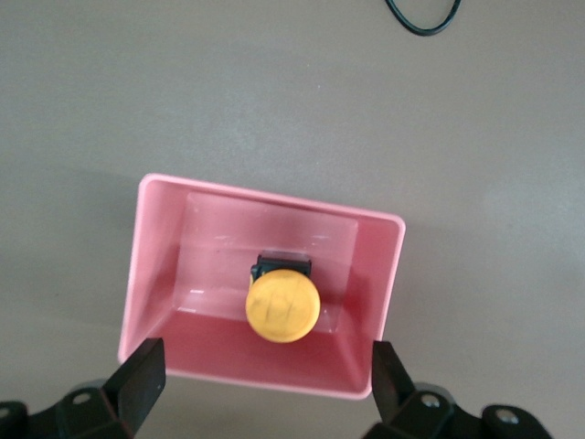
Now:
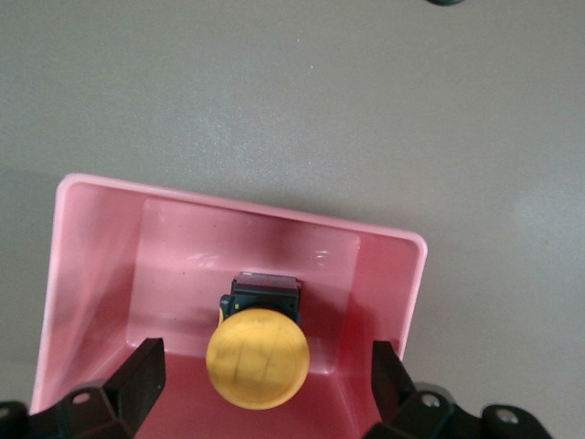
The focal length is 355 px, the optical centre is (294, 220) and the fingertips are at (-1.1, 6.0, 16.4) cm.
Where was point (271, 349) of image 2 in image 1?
[292, 297]
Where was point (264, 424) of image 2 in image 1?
[283, 365]
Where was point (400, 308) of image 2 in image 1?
[386, 276]
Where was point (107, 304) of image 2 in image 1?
[162, 275]
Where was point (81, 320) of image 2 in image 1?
[148, 286]
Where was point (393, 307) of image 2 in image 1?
[381, 276]
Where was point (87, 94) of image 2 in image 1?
[141, 110]
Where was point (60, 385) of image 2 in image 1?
[132, 339]
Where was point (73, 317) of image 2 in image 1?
[143, 286]
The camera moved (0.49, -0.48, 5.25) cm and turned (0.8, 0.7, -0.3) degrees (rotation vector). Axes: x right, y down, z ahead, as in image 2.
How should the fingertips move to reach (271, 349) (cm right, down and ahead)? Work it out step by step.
Same point in image 1: (292, 297)
Lens distortion: small
With the camera's turn undone = (292, 297) rotated by (-0.8, -0.7, 0.3) degrees = (287, 302)
Parallax in y = 302 - 349 = -47 px
Pixels from centre = 302 - 220 = 82 px
Depth = (focal length × move down - pixels from centre × move ahead) / parallax = (355 × (-0.48) - 82 × 5.25) / (-47) = (-170.4 - 430.5) / (-47) = -600.9 / (-47) = 12.8 cm
Right of the camera = (x - centre x) × depth / focal length = (271 - 294) × 12.8 / 355 = -0.8 cm
Down from the camera = (y - centre y) × depth / focal length = (349 - 220) × 12.8 / 355 = 4.7 cm
From the fingertips = (right, down, depth) - fingertips = (-0.8, 4.7, 12.8) - (-1.1, 6.0, 16.4) = (0.3, -1.3, -3.6) cm
If I closed now, would that point be between the fingertips? maybe
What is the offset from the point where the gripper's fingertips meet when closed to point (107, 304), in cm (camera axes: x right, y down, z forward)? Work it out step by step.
Same point in image 1: (162, 275)
Lens distortion: small
With the camera's turn undone = (162, 275) rotated by (-0.8, -0.7, 0.3) degrees = (156, 280)
Parallax in x = 156 - 107 = 49 px
Pixels from centre = 156 - 294 = -138 px
Depth = (focal length × move right - pixels from centre × move ahead) / parallax = (355 × 0.49 - (-138) × 5.25) / 49 = (173.95 - (-724.5)) / 49 = 898.45 / 49 = 18.3 cm
Right of the camera ≈ -9.8 cm
Down from the camera ≈ 4.3 cm
From the fingertips = (right, down, depth) - fingertips = (-9.8, 4.3, 18.3) - (-1.1, 6.0, 16.4) = (-8.7, -1.7, 1.9) cm
If I closed now, would that point be between the fingertips? no
